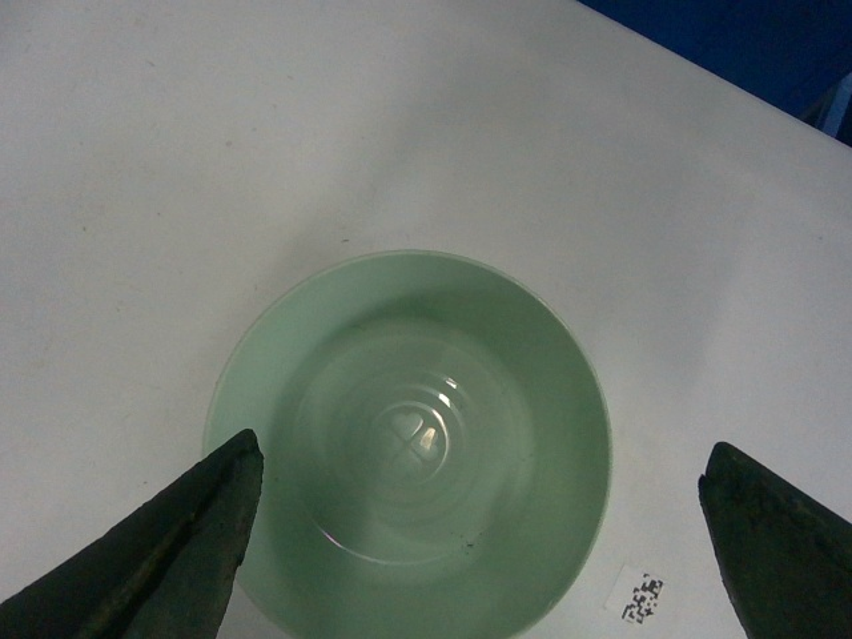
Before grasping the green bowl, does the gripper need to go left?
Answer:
Yes
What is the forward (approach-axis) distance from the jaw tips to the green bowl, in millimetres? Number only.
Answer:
84
